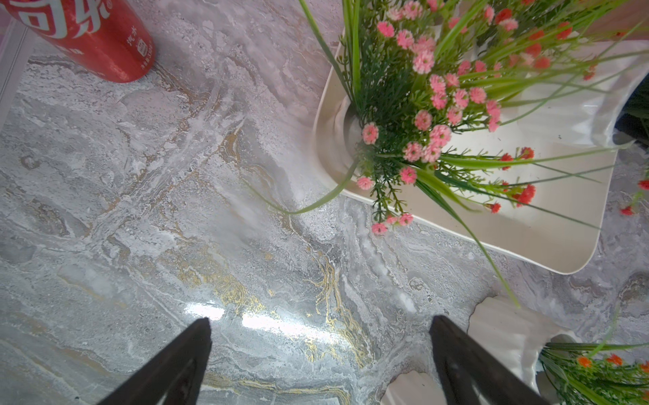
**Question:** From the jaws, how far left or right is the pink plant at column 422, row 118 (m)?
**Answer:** Right 0.057 m.

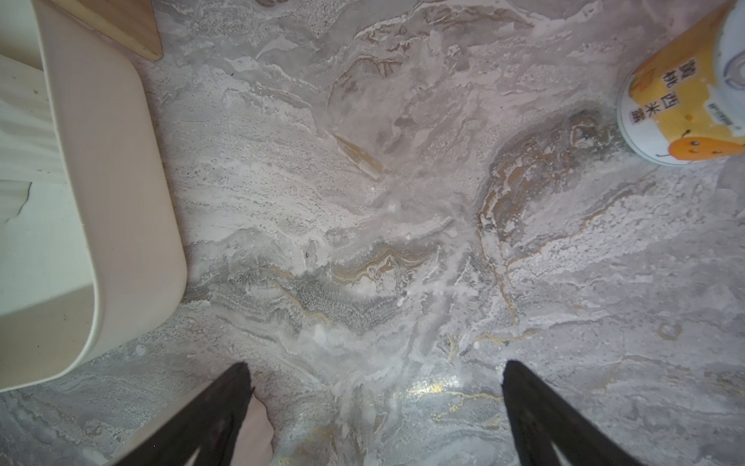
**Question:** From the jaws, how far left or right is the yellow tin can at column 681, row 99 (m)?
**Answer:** Right 0.165 m.

